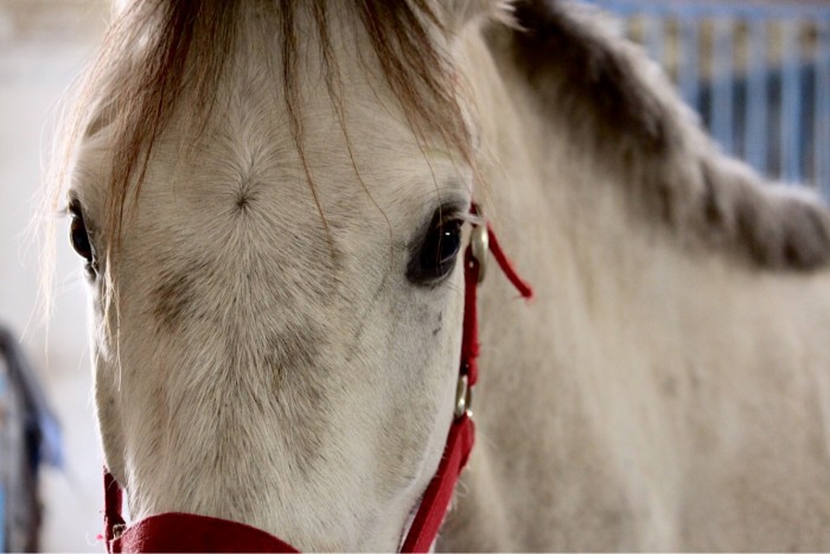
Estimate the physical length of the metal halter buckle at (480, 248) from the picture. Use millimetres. About 50 mm.
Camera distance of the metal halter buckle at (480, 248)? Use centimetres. About 102.0 cm.
